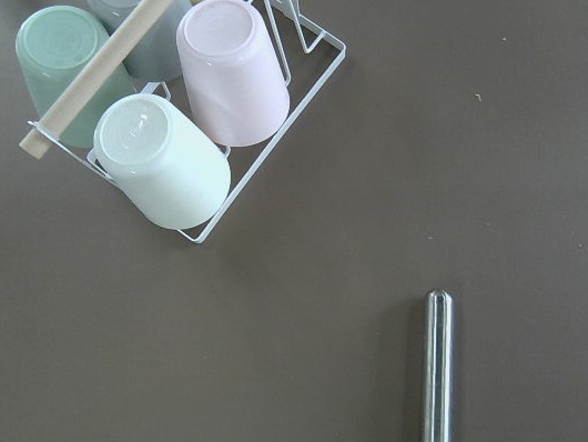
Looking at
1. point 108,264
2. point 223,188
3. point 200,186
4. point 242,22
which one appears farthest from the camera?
point 108,264

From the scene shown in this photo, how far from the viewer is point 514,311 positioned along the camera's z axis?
434mm

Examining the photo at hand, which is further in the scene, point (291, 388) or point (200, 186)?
point (291, 388)

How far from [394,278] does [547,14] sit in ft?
0.95

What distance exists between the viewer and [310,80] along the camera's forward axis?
48.4 centimetres

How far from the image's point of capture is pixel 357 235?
45.5cm

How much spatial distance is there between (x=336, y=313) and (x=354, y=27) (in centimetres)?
27.1

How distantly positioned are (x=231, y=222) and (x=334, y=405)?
0.591ft

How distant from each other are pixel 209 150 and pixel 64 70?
102 mm

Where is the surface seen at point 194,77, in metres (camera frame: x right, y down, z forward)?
(-0.064, -0.093, 0.333)

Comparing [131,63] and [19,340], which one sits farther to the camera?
[19,340]

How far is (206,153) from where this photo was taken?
13.61 inches

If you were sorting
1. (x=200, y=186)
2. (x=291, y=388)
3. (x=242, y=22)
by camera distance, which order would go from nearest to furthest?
(x=242, y=22) < (x=200, y=186) < (x=291, y=388)

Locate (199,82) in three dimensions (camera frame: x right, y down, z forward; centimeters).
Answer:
(-6.1, -8.9, 33.4)

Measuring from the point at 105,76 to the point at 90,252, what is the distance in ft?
0.67

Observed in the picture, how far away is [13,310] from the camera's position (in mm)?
461

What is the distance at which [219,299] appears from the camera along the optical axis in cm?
45.2

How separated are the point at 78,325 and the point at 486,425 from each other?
1.167 ft

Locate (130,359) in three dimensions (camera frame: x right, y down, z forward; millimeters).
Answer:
(-141, 119, 447)

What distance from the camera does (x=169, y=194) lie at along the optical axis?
33.2 cm

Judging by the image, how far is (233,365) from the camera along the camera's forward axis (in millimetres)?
440

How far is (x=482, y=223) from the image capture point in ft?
1.48
